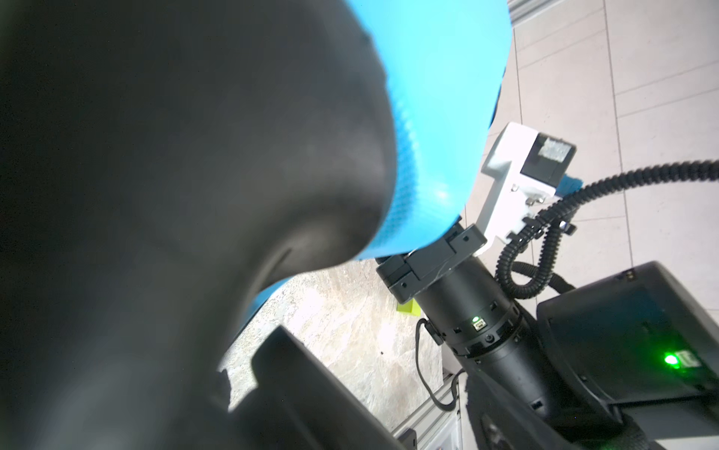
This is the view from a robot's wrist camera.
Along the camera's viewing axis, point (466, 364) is 194 mm out.
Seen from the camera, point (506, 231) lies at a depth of 191 mm.
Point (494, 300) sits 184 mm from the camera.
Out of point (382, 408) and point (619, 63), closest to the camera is point (382, 408).
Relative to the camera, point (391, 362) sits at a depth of 408 mm.
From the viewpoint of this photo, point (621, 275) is 146 mm away.
